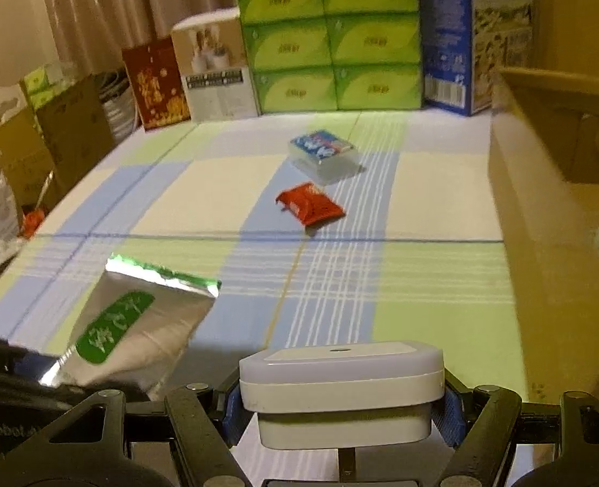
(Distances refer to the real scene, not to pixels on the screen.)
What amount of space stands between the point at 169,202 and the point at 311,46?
0.305 metres

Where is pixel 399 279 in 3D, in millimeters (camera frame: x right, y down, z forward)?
(79, 28, 314)

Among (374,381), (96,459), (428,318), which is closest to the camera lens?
(96,459)

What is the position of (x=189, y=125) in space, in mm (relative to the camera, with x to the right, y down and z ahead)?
(-195, -209, 677)

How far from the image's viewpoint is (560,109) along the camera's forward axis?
1.092 ft

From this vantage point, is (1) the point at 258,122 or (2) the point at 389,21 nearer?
(2) the point at 389,21

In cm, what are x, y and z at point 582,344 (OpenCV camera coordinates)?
(11.4, 3.9, 13.2)

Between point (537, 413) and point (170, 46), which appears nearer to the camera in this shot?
point (537, 413)

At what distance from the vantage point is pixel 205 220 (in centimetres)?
43.0

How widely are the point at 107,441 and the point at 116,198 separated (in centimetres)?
51.3

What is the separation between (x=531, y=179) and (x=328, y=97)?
0.437 m

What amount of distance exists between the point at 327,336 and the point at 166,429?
20.6cm

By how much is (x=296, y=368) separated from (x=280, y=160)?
43.5cm

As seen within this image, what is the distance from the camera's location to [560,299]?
0.541 ft

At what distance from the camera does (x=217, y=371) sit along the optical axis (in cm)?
27.3

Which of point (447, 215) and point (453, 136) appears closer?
point (447, 215)

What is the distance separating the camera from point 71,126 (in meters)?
1.137

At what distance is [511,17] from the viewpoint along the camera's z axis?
499 millimetres

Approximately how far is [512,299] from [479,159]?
0.742 feet

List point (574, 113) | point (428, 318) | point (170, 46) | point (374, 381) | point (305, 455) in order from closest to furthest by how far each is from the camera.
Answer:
point (374, 381)
point (305, 455)
point (428, 318)
point (574, 113)
point (170, 46)

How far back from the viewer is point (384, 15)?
49.2cm

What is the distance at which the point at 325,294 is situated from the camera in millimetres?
315

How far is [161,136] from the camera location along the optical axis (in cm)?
66.2
